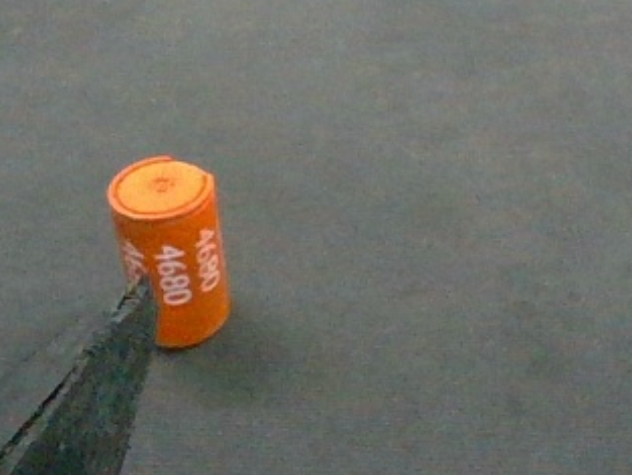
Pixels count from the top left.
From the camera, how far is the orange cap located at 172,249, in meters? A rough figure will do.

0.35 m

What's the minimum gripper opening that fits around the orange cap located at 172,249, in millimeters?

43 mm

